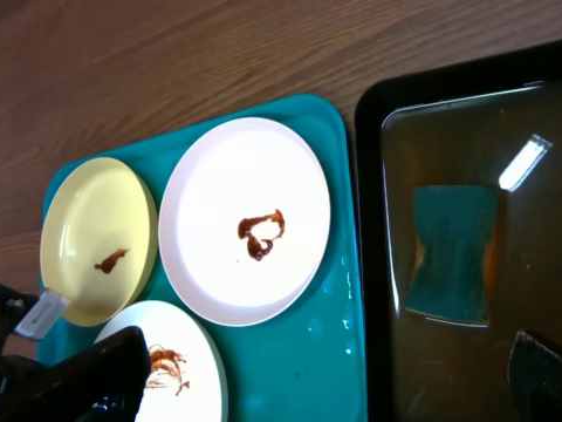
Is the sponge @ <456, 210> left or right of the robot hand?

right

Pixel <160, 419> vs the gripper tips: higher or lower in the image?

lower

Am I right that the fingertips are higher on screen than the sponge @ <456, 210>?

no

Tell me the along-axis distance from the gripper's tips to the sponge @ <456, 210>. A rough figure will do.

approx. 0.16 m

